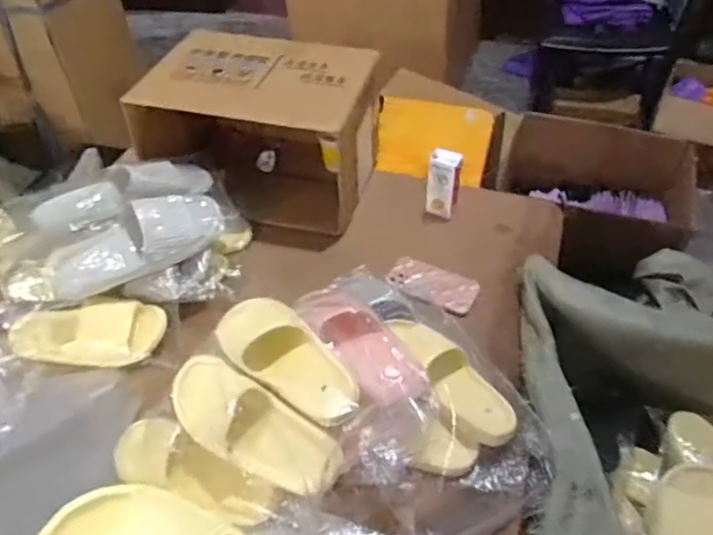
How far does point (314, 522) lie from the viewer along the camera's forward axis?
0.708 m

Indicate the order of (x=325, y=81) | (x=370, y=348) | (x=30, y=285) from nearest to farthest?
(x=370, y=348), (x=30, y=285), (x=325, y=81)

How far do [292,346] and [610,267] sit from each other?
0.683 m

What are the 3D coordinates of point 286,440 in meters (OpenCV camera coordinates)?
(-0.086, 0.215, 0.752)

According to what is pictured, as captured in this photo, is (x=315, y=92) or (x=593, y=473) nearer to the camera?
(x=593, y=473)

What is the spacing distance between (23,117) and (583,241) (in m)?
1.829

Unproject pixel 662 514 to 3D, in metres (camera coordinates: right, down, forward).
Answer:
(0.389, 0.314, 0.737)

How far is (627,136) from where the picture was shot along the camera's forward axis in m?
1.438

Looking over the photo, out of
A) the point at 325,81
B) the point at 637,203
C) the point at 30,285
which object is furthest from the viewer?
the point at 637,203

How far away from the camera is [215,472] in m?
0.779

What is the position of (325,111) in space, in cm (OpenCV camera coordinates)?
(-5.1, -25.5, 98.7)

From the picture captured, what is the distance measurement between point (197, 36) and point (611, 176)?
1058 millimetres

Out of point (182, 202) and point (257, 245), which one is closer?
point (182, 202)

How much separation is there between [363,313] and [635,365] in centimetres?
44.9

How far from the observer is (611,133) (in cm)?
145.9

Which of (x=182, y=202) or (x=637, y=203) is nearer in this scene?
(x=182, y=202)

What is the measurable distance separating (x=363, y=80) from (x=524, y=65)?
1.423 meters

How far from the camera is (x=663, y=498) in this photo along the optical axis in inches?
29.27

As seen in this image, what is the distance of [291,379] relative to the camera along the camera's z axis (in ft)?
2.476

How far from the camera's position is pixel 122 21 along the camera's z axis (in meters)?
2.018

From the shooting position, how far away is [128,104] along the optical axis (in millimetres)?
1029

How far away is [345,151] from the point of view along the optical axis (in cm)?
101.3

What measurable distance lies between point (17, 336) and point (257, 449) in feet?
1.581
